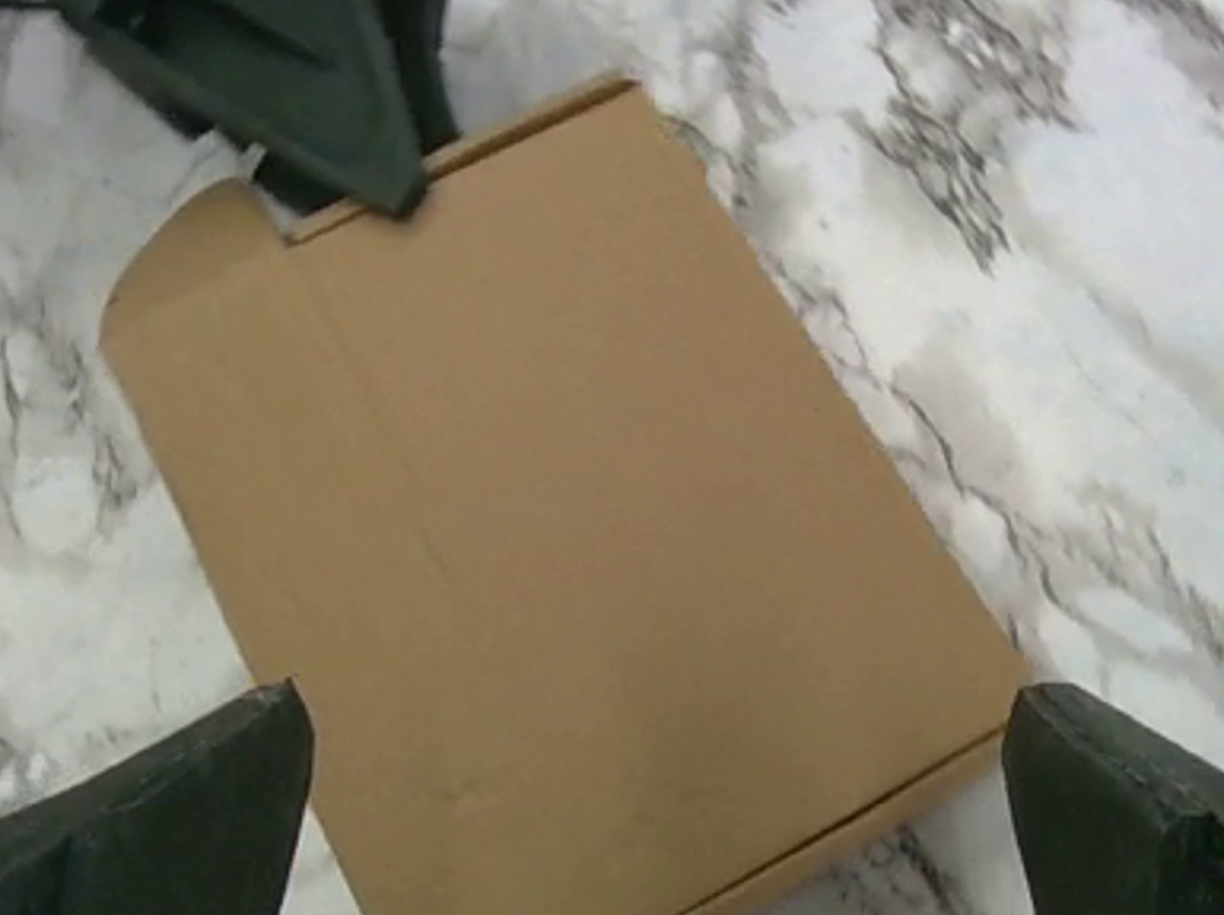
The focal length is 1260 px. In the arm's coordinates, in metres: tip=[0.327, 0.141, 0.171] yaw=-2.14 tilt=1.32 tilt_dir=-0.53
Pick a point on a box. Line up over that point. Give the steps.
Box: at (526, 478)
Going straight down, the gripper lands at: (754, 875)
Error right in the image ≈ -0.045 m
Error up in the image ≈ 0.082 m
Image right, in the arm's axes = (cos(yaw), sin(yaw)) = (cos(-2.14), sin(-2.14)) = (-0.539, -0.842)
Image up, in the arm's axes = (-sin(yaw), cos(yaw)) = (0.842, -0.539)
Move = error right × image right + error up × image up = -0.045 × (-0.539, -0.842) + 0.082 × (0.842, -0.539) = (0.093, -0.006) m
Goal = tip + move = (0.327, 0.141) + (0.093, -0.006) = (0.420, 0.135) m
Distance to move = √(0.093² + (-0.006)²) = 0.093 m
Lined up to begin with (within 0.02 m)? 0.093 ≥ 0.02, so no
